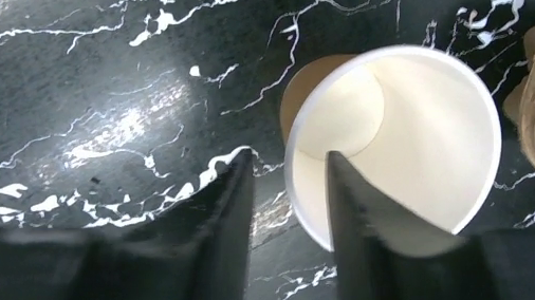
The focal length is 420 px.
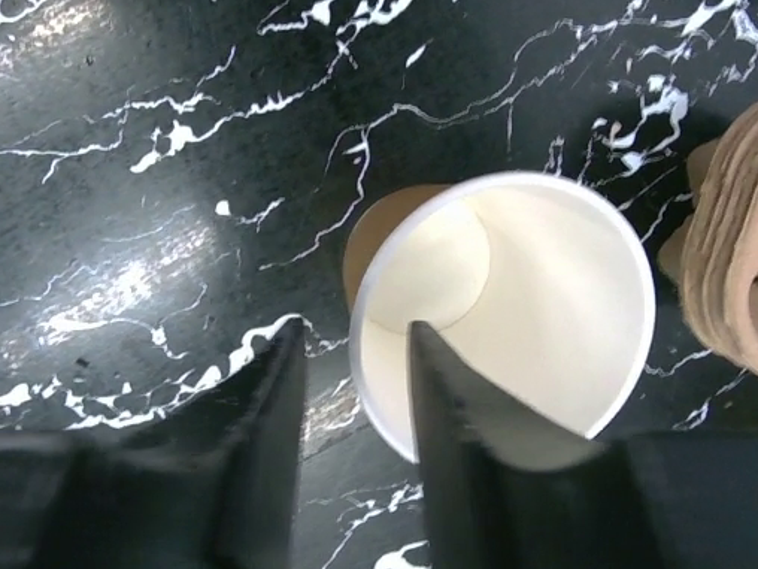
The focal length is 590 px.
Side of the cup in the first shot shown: right.
